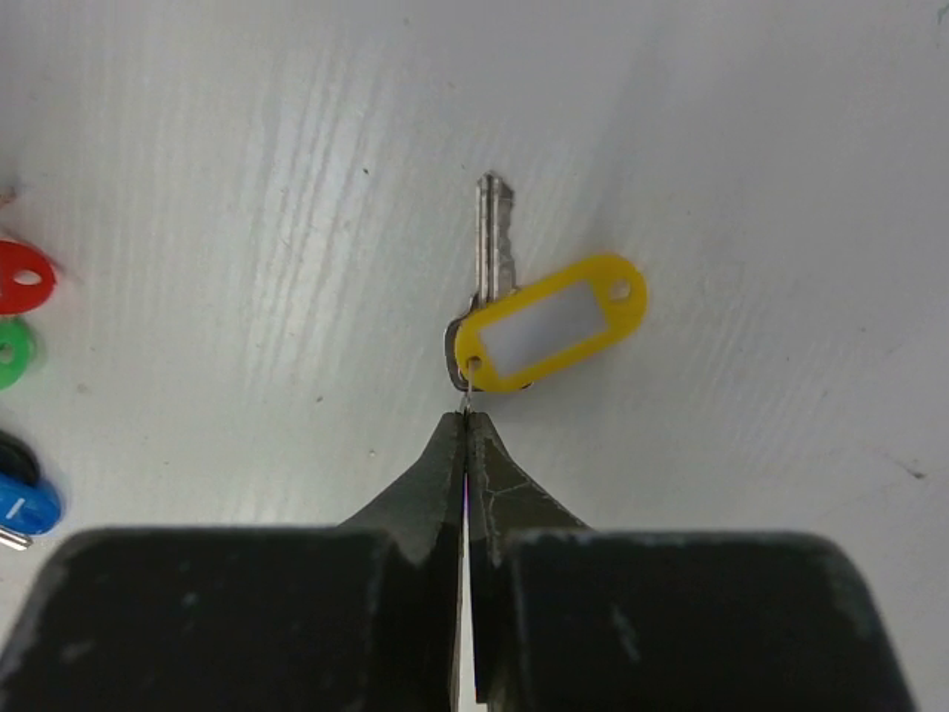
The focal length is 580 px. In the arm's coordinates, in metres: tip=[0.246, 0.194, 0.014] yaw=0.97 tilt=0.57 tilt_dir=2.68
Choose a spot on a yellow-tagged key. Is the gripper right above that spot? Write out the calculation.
Yellow-tagged key: at (541, 330)
Where the gripper would land: (469, 413)
Offset right in the picture ≈ 0.018 m
Offset up in the picture ≈ 0.023 m
Picture right, in the arm's axes = (cos(yaw), sin(yaw)) = (cos(0.97), sin(0.97)) = (0.565, 0.825)
Picture up, in the arm's axes = (-sin(yaw), cos(yaw)) = (-0.825, 0.565)
Move = offset right * picture right + offset up * picture up = 0.018 * (0.565, 0.825) + 0.023 * (-0.825, 0.565) = (-0.009, 0.028) m
Goal = tip + move = (0.246, 0.194) + (-0.009, 0.028) = (0.237, 0.222) m
Length of the move = sqrt((-0.009)^2 + 0.028^2) = 0.029 m
Lined up (within 0.02 m)? 0.029 >= 0.02, so no
